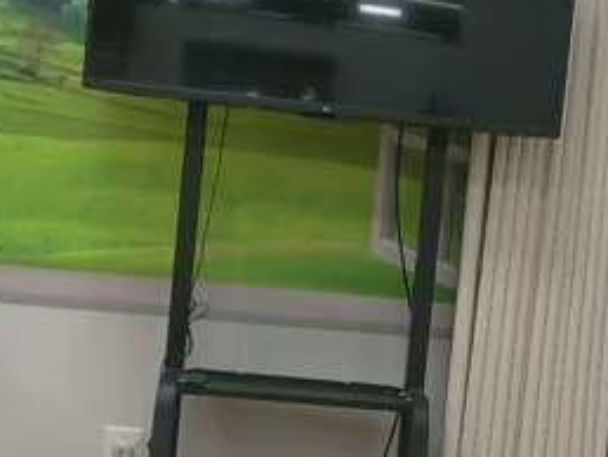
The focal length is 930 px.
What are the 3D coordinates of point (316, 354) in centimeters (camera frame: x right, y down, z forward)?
(3.2, 29.2, 210.7)

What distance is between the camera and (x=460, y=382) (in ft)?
6.535

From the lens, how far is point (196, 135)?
1.964 meters

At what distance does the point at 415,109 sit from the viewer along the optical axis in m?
1.871

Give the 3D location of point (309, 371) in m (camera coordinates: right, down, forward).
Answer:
(0.016, 0.330, 2.106)

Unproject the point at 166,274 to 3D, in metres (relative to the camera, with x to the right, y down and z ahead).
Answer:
(-0.306, 0.106, 2.084)

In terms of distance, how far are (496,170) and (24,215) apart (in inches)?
40.76

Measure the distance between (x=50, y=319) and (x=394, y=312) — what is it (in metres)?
0.773

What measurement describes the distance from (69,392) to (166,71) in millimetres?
752

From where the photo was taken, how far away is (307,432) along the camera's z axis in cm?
210.6

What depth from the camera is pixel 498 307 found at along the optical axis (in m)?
1.991

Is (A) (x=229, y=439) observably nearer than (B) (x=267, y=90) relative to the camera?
No

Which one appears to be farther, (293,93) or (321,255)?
(321,255)

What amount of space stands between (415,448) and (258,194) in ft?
2.196

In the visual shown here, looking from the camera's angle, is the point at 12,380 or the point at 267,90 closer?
the point at 267,90

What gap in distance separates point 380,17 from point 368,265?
56.2 cm

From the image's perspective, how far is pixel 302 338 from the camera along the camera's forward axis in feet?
6.905

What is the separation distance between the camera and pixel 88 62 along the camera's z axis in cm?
183.9

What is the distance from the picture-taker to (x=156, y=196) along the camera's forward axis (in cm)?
208.2

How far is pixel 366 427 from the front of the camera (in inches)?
83.26

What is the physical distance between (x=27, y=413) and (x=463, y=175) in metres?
1.118
